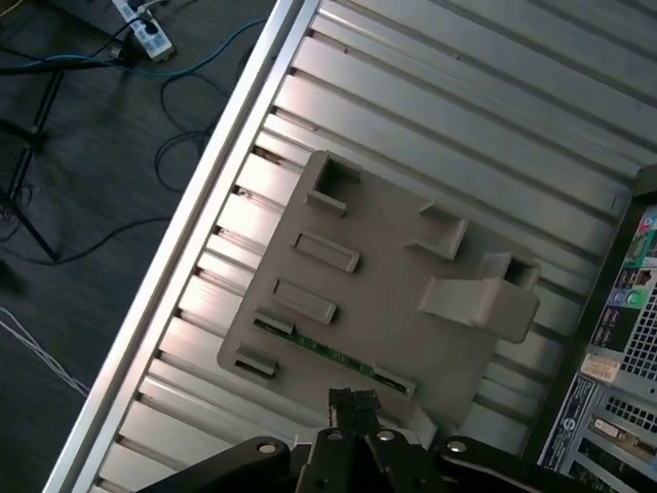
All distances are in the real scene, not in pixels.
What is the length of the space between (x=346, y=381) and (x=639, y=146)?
34.4cm

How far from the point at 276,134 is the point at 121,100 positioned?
106.1cm

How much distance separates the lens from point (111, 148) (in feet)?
3.907

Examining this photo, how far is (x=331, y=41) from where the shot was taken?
372 millimetres

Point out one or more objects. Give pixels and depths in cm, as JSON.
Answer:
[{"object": "ram", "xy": [335, 355], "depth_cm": 34.0}, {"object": "grey fixture", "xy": [390, 267], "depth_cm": 35.4}]

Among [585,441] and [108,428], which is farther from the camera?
[108,428]

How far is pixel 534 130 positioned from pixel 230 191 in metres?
0.282

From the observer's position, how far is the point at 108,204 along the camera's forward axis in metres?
1.185

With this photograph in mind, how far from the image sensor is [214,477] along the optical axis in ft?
0.301

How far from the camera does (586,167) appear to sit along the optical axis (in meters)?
0.370

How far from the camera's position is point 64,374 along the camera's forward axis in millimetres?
1164

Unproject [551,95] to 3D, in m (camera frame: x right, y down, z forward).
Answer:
(0.208, -0.146, 0.372)

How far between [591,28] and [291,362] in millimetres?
412

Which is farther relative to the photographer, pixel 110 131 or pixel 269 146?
pixel 110 131

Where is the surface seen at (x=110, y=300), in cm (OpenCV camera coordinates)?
(-62.9, 13.9, 117.5)

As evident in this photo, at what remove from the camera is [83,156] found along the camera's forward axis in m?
1.187

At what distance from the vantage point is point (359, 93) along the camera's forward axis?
0.368 metres

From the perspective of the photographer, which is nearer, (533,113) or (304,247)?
(304,247)
